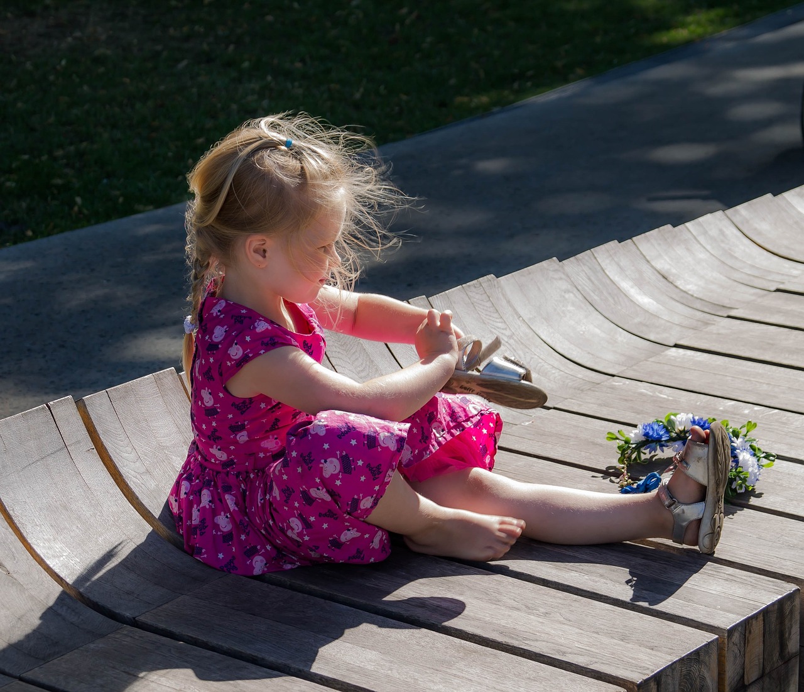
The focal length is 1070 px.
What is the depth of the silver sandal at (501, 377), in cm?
257.2
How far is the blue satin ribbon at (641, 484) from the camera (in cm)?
256.6
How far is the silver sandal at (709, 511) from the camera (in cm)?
224.4
